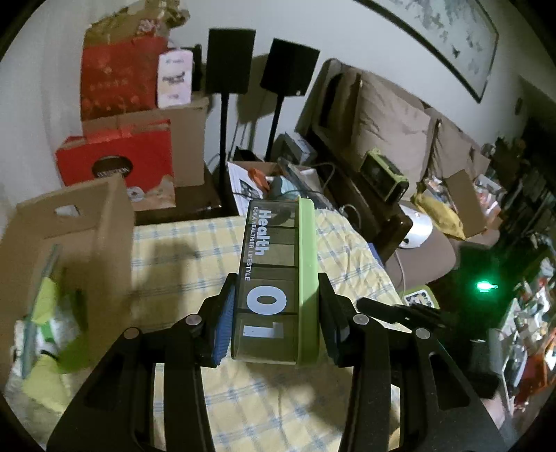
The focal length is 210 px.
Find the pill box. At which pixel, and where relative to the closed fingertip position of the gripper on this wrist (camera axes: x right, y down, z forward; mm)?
[278, 278], offset (1, -7, -24)

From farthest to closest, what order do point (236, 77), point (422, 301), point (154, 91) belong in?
point (422, 301) > point (236, 77) > point (154, 91)

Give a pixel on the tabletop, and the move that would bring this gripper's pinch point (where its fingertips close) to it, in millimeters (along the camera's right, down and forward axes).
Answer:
(187,264), offset (-117, 18, 133)

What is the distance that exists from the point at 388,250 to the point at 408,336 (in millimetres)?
529

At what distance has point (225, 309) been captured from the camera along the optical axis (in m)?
0.084

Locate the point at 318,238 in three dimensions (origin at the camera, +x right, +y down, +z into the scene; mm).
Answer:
(70, 24, 349)

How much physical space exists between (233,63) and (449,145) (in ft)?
4.225

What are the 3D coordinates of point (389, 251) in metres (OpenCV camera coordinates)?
(0.314, 0.075, 0.531)

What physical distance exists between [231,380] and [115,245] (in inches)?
7.43

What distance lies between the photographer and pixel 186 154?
0.550 m

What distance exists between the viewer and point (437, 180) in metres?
0.868

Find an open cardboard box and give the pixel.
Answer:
(80, 243)

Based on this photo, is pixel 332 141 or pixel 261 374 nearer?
pixel 261 374

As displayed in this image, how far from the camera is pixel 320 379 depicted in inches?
7.58

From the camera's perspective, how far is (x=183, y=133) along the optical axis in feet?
1.636

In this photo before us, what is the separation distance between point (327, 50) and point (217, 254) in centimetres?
99.1

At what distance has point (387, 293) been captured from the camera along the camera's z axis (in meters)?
0.291

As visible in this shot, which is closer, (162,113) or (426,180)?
(162,113)

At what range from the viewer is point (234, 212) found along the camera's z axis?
1.841ft

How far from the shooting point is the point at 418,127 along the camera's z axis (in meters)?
0.814
